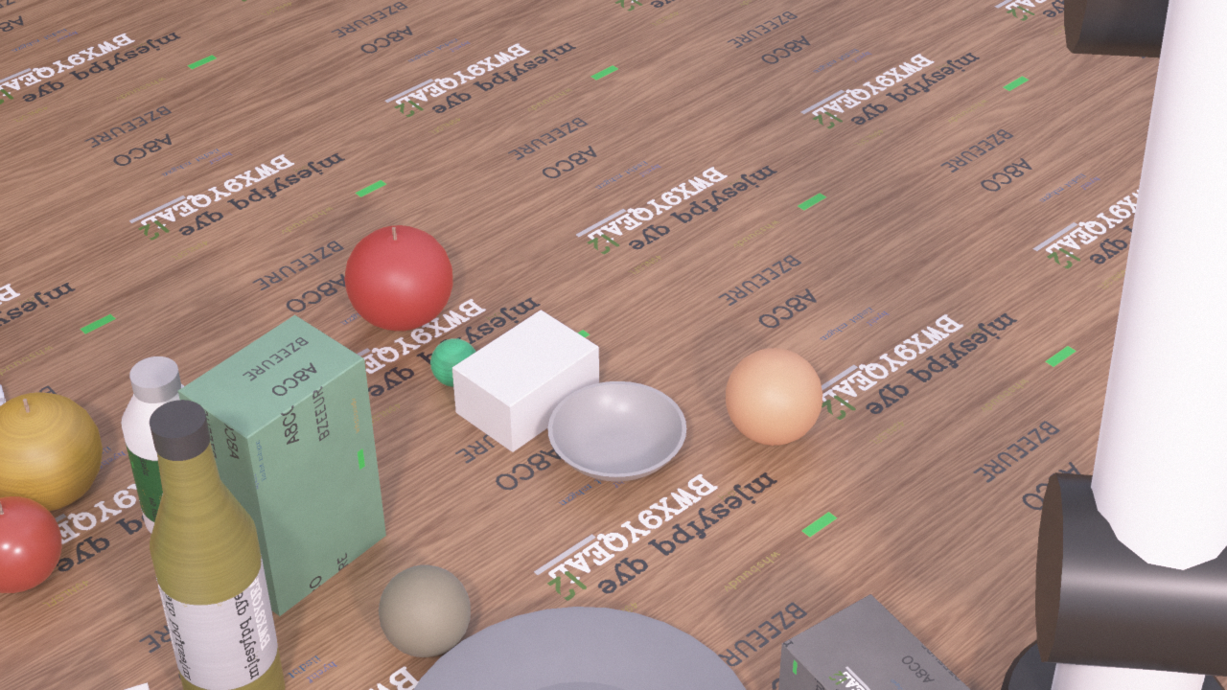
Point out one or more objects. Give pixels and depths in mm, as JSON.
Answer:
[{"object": "bowl", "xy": [616, 430], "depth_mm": 1372}, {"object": "ball", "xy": [425, 610], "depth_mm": 1189}]

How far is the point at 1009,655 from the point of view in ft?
4.012

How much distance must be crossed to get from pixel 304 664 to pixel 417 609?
0.294ft

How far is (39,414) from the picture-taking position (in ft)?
4.222

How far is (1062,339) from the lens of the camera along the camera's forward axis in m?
1.446

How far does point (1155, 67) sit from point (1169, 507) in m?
0.807

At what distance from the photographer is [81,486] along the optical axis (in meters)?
1.300

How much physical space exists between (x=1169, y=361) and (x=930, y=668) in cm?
25.2

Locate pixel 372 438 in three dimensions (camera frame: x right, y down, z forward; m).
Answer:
(-0.152, 0.059, 1.243)

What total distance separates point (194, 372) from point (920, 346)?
20.86 inches

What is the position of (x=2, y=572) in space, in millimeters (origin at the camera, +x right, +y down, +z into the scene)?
(-383, 143, 1234)

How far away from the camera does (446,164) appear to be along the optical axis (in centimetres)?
161.8

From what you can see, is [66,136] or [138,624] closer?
[138,624]

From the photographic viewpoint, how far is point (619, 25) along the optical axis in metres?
1.776

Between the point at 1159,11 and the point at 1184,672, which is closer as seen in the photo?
the point at 1159,11

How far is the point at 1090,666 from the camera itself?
3.556 feet

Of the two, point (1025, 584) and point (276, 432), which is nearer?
point (276, 432)

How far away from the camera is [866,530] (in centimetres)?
130.4
